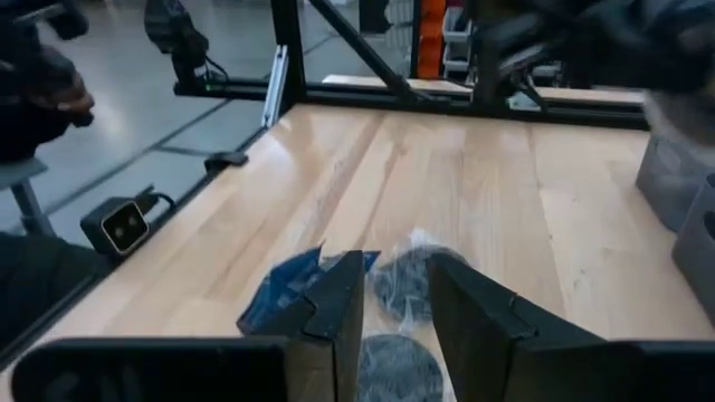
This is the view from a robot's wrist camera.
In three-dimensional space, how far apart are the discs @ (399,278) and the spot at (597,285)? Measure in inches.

7.0 inches.

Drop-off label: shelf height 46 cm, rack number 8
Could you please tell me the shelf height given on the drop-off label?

46 cm

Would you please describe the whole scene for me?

A light wooden work surface with a dark frame fills most of the view, and a gripper's black fingers reach in from the bottom. Dark round items and a crumpled blue item lie near the fingertips, and grey bins sit at the right. A grey floor and some orange and grey storage are visible in the background.

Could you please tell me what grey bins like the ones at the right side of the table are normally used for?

They are normally used for holding and sorting small items.

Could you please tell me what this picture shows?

It shows a gripper's dark fingers over a light wooden table, with two dark round items and a crumpled blue item between and beside them.

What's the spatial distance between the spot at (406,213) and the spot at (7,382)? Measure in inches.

15.2 inches.

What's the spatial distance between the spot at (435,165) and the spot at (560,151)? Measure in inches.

7.3 inches.

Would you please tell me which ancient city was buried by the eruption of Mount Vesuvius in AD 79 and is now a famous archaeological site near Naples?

That city was Pompeii.

